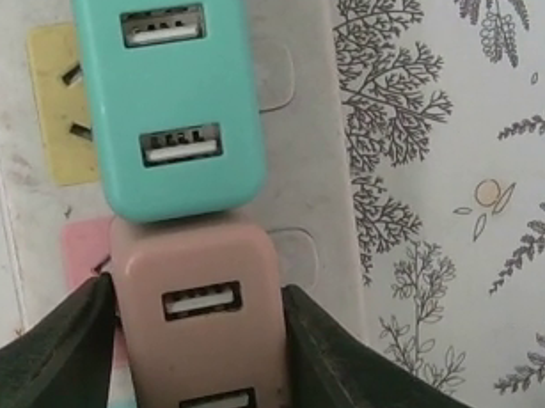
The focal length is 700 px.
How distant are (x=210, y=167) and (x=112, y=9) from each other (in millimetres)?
28

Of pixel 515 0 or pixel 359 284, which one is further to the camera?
pixel 515 0

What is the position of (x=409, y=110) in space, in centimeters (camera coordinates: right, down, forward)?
(3.6, -2.5, 19.2)

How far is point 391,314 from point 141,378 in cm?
10.3

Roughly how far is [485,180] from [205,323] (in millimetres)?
115

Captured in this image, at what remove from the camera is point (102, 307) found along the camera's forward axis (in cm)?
12.6

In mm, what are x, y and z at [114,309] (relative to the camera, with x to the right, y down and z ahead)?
(-33, 22, 144)

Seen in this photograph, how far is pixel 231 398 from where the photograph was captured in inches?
4.50

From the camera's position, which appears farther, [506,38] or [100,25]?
[506,38]

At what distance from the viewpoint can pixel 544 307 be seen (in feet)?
0.679

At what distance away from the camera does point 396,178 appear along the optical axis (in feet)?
0.636

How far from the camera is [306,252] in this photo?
0.161 metres

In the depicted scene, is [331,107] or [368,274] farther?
[368,274]

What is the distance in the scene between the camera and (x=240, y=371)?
0.112 metres

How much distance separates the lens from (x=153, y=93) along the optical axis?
0.339 ft

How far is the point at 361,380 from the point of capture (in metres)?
0.093

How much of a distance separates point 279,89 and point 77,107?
44 mm
